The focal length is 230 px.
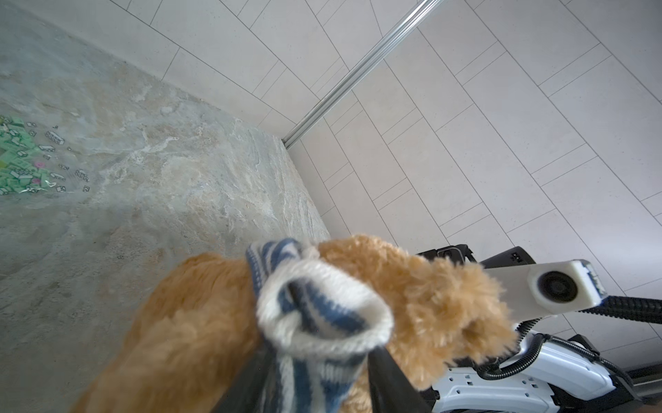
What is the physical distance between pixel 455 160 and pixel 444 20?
0.39m

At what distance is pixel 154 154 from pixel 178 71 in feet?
0.87

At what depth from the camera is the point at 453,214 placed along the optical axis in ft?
2.34

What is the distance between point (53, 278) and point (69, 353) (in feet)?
0.23

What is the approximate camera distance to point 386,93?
31.72 inches

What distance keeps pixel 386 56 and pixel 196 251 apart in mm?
802

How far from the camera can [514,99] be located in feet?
2.19

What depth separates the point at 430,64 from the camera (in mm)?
755

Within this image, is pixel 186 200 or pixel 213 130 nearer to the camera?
pixel 186 200

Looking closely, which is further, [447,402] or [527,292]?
[447,402]

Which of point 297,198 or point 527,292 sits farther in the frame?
point 297,198

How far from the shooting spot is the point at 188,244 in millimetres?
347

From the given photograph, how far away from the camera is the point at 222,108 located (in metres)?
0.65

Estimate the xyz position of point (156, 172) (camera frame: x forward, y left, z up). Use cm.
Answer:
(36.9, 28.6, 5.1)

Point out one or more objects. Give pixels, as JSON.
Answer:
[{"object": "striped blue-and-white knitted sweater", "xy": [322, 323]}]

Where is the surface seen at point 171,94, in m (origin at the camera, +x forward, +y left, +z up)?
(0.507, 0.351, 0.229)

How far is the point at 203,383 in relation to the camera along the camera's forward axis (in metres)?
0.09

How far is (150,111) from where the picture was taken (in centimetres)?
42.8
